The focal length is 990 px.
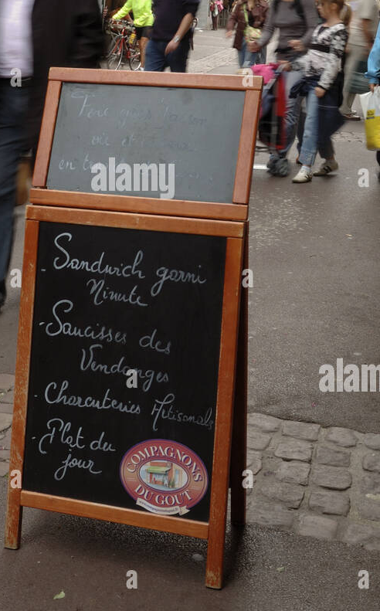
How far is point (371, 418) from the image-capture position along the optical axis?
424cm

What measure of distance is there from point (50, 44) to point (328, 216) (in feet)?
12.9

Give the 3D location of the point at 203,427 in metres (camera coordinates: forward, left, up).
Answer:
(2.93, -0.04, -0.35)

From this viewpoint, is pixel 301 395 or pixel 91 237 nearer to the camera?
pixel 91 237

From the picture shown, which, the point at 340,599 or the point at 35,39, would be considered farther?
the point at 35,39

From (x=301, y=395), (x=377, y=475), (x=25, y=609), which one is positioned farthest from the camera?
(x=301, y=395)

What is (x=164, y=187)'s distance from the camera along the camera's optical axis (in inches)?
113

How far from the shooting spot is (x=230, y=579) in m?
3.05

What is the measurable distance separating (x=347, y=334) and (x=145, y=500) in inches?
93.8

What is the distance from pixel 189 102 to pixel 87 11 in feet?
5.40

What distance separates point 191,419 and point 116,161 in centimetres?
79

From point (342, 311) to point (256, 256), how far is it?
3.90ft

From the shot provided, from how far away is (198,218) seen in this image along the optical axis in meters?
2.81

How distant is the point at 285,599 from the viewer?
2957mm

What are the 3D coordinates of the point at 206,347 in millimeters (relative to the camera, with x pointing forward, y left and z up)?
(2898, -47, -119)

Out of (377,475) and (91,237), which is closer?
(91,237)

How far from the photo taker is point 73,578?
3.00 meters

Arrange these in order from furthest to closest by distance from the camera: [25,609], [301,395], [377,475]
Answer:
[301,395], [377,475], [25,609]

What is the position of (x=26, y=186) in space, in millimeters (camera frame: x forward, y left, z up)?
(4739, 790, 574)

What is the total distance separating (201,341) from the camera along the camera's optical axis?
290 cm

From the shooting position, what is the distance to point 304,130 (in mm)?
9255

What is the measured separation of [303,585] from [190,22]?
742 cm

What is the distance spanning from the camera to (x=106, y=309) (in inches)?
116
